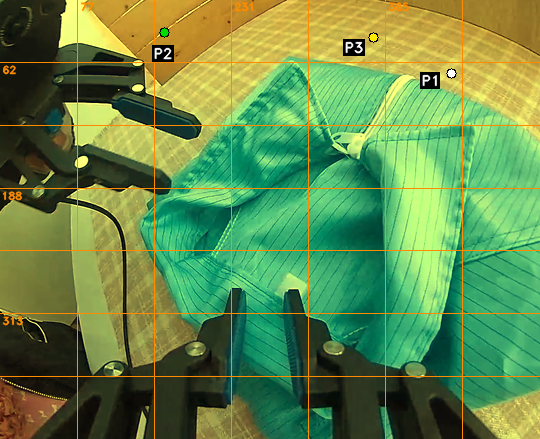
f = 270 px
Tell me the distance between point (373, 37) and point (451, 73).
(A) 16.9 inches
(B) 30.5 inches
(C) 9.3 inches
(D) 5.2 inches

D

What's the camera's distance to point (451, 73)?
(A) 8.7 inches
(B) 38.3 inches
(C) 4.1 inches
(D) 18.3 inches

A

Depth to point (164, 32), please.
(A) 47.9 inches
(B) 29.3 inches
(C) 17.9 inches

C

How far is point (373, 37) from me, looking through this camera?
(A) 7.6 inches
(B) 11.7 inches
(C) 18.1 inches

B

